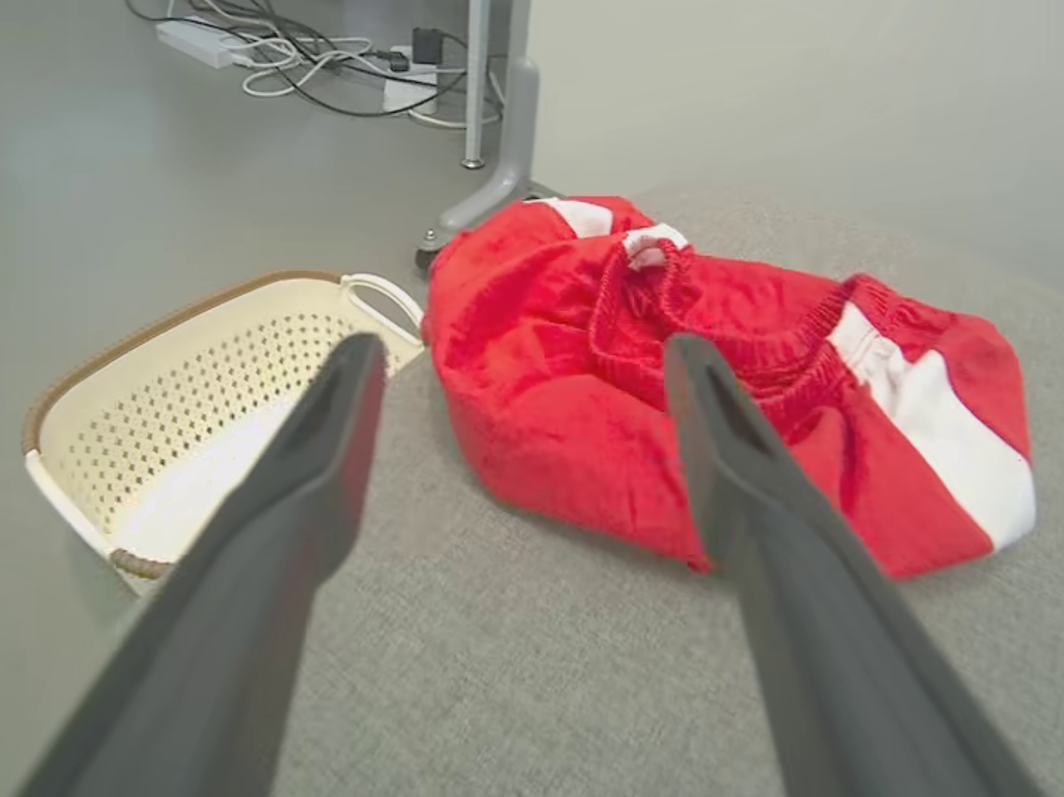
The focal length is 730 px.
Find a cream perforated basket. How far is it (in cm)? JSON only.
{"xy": [151, 427], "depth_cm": 62.8}
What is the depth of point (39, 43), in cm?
150.5
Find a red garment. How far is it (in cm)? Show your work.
Position in the image: (878, 375)
Edge pixels: (428, 311), (1033, 500)
Size in pixels = √((1033 − 428)² + (500 − 311)²) = 634 px
Physical size ≈ 23.4 cm
Depth = focal length × physical size ÷ size in pixels = 730 × 23.4 ÷ 634 = 26.9 cm
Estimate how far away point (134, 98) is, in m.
1.324
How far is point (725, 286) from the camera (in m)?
0.360
